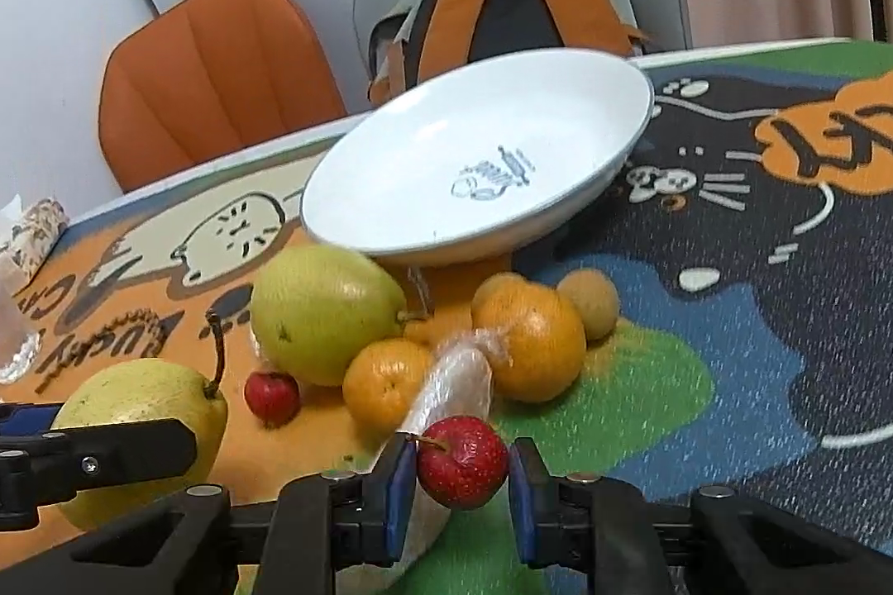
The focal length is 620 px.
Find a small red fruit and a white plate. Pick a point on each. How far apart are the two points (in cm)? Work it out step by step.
Small red fruit: pixel (459, 458), depth ≈ 13.4 cm
White plate: pixel (487, 156), depth ≈ 37.9 cm
Offset across the image ≈ 12.6 cm
Depth offset = 37.9 − 13.4 = 24.5 cm
Distance = √(offset across the image² + depth offset²) = √(12.6² + 24.5²) = 27.6 cm
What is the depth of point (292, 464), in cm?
25.8
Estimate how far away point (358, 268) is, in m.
0.255
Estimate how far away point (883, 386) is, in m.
0.180
